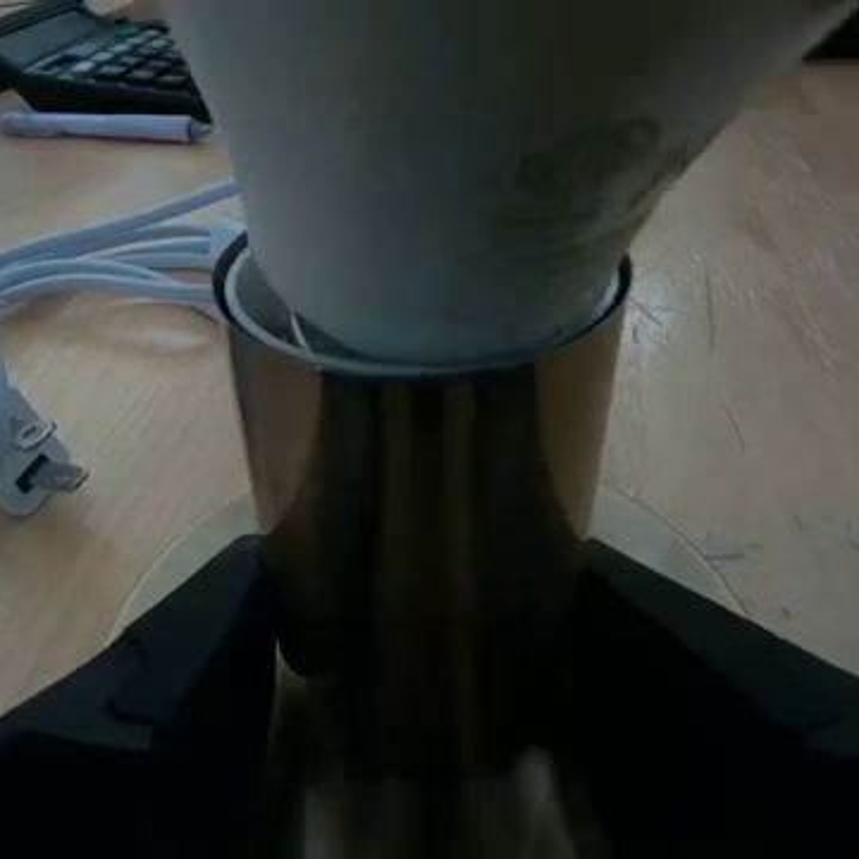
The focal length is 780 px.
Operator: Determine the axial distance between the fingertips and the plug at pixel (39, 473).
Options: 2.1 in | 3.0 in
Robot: 2.1 in
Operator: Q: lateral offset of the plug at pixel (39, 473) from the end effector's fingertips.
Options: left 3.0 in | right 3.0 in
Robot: left 3.0 in
